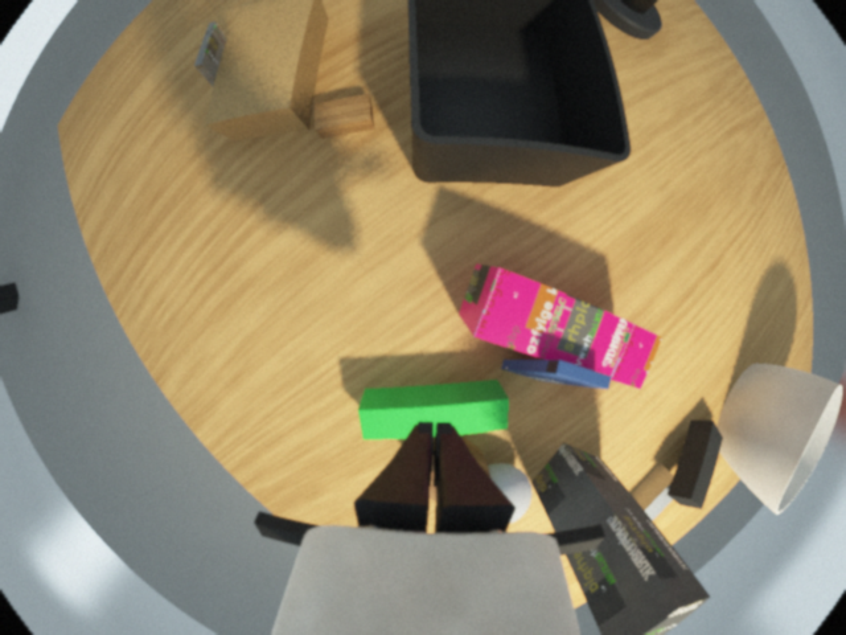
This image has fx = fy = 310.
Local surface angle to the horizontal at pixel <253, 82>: 0 deg
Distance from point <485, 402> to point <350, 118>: 21.8 centimetres
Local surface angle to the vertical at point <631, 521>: 0 deg
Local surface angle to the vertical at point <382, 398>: 0 deg
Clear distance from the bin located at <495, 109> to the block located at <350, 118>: 2.7 centimetres
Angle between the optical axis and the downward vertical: 12 deg
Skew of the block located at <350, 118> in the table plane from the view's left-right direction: 7 deg
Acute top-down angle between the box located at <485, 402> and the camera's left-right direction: 4 deg
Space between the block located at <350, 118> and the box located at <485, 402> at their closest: 19.7 centimetres
